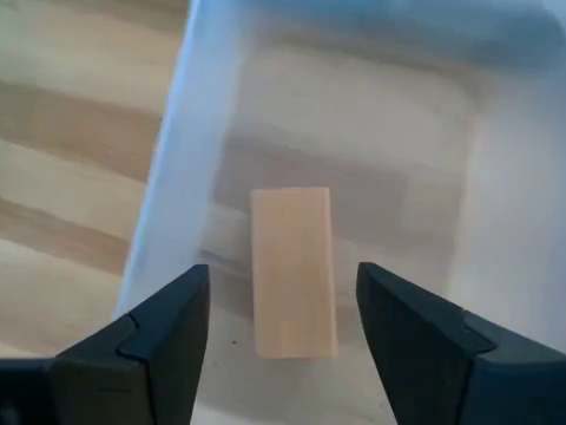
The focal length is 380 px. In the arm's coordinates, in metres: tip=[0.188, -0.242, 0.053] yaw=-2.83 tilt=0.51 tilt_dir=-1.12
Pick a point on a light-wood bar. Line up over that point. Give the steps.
Light-wood bar: pixel (290, 273)
Going straight down, the gripper lands at: (286, 276)
Error right in the picture ≈ 0.001 m
Error up in the picture ≈ 0.001 m
Picture right, in the arm's axes = (cos(yaw), sin(yaw)) = (cos(-2.83), sin(-2.83)) = (-0.952, -0.307)
Picture up, in the arm's axes = (-sin(yaw), cos(yaw)) = (0.307, -0.952)
Move = error right · picture right + error up · picture up = 0.001 · (-0.952, -0.307) + 0.001 · (0.307, -0.952) = (-0.001, -0.001) m
Goal = tip + move = (0.188, -0.242) + (-0.001, -0.001) = (0.187, -0.243) m
Distance to move = √((-0.001)² + (-0.001)²) = 0.001 m
Already lined up (within 0.02 m)? 0.001 < 0.02, so yes
